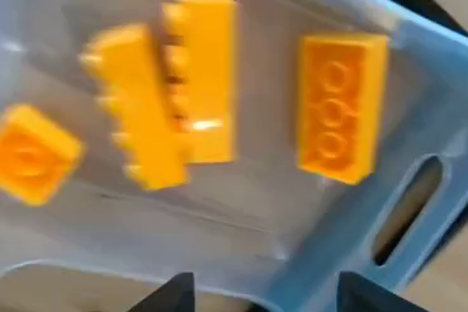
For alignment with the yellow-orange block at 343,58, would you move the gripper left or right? Right
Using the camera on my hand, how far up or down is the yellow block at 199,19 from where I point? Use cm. Up: 7.2 cm
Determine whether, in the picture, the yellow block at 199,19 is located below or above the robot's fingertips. Above
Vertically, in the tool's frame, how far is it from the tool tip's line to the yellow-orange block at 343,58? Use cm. Up: 5.8 cm
